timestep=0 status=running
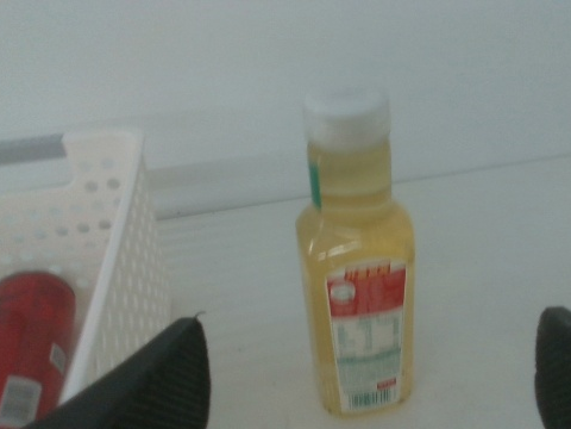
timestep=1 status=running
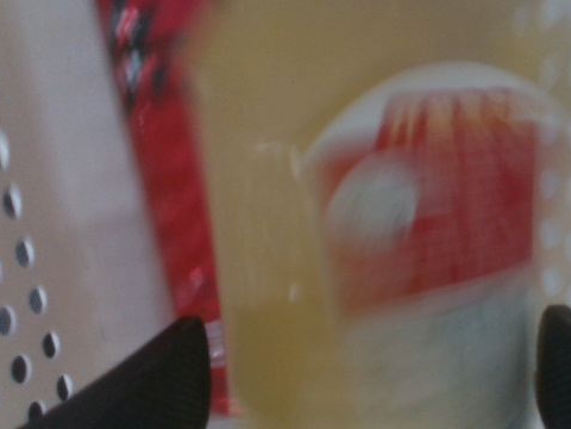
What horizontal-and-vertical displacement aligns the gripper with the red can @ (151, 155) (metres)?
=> Move 0.077 m left and 0.019 m up.
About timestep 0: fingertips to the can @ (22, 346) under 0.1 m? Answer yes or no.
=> No.
